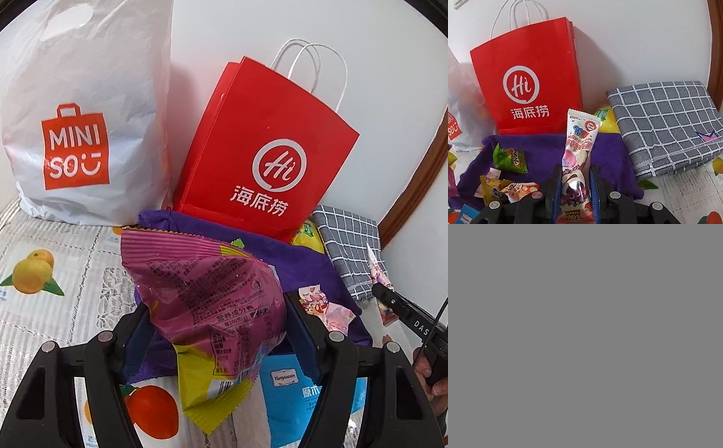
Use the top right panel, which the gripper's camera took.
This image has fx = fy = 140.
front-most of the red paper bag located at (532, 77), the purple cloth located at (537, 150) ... the red paper bag
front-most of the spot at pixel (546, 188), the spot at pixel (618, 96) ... the spot at pixel (546, 188)
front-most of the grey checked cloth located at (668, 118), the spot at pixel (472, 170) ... the spot at pixel (472, 170)
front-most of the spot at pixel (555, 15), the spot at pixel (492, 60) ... the spot at pixel (492, 60)
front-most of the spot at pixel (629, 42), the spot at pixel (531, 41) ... the spot at pixel (531, 41)
